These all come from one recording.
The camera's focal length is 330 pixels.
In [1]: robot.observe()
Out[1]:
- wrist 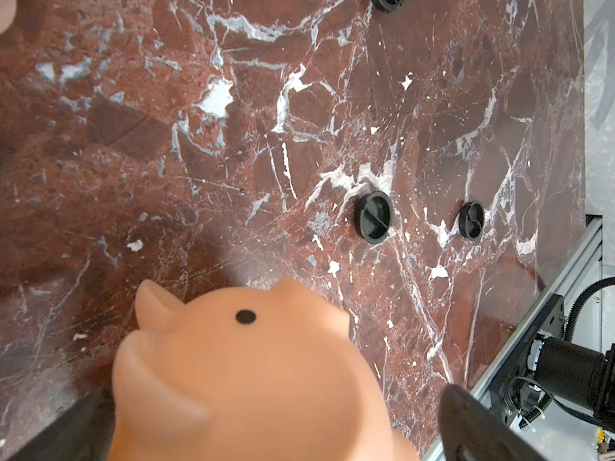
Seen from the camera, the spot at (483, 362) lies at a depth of 15.4 inches.
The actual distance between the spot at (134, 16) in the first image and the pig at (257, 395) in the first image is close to 5.9 inches.
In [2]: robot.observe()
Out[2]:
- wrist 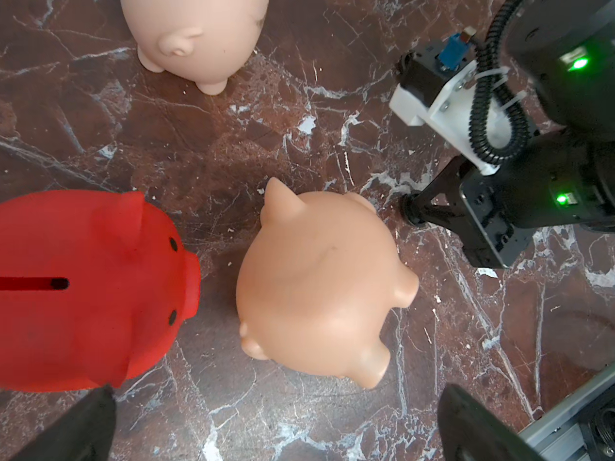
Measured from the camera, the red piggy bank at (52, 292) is 5.0 inches away.
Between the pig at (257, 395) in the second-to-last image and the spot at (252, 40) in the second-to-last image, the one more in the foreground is the pig at (257, 395) in the second-to-last image.
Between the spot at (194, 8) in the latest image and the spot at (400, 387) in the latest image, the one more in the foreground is the spot at (194, 8) in the latest image.
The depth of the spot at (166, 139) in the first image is 5.7 inches.
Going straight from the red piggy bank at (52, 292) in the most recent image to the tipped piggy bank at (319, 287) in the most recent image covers 5.0 inches.
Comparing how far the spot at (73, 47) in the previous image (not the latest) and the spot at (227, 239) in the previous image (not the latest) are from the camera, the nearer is the spot at (73, 47) in the previous image (not the latest).
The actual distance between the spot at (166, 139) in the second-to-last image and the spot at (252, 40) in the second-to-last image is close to 2.7 inches.
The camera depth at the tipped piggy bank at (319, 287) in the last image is 7.2 inches.
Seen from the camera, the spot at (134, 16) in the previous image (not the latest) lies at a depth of 5.2 inches.
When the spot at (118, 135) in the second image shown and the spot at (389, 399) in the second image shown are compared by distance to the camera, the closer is the spot at (118, 135) in the second image shown.
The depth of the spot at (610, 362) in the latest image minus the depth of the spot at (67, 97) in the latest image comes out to 8.2 inches.
